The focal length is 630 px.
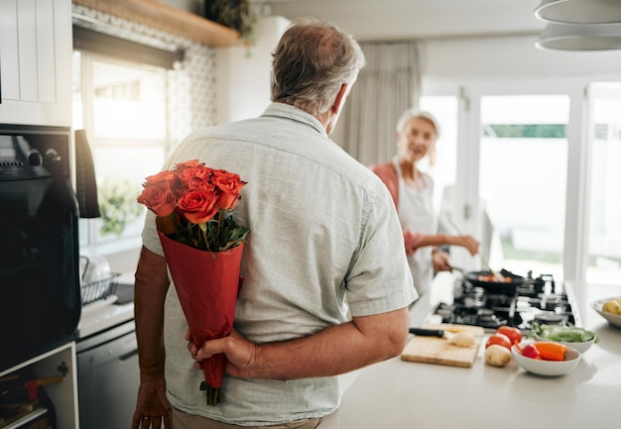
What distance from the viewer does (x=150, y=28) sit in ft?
12.1

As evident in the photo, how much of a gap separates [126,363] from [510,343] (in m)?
1.57

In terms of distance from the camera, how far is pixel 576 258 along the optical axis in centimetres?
454

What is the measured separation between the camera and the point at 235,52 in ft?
14.3

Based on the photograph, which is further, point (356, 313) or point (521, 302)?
point (521, 302)

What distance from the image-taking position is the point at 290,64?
135cm

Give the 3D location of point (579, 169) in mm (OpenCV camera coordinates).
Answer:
(1923, -319, 4469)

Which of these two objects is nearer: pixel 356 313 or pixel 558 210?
pixel 356 313

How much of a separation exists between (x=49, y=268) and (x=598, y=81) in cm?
382

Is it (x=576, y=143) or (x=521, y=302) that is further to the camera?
(x=576, y=143)

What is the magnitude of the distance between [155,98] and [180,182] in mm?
3033

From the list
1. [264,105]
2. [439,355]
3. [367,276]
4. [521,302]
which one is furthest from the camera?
[264,105]

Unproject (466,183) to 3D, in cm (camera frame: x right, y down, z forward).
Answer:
(119, -23, 478)

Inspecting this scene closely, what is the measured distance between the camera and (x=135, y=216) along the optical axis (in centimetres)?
379

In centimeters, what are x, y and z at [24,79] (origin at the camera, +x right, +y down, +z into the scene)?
(-86, -40, 188)

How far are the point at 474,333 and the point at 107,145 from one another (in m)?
2.36

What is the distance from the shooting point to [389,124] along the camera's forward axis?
15.4 feet

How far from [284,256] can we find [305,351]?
0.20 metres

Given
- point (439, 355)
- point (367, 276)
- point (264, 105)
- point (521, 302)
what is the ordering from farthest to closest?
point (264, 105), point (521, 302), point (439, 355), point (367, 276)

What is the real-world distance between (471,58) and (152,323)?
12.2ft

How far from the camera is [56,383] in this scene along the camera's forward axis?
7.07ft

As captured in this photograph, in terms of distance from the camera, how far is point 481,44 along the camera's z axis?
454 centimetres

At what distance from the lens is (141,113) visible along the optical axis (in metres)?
3.88
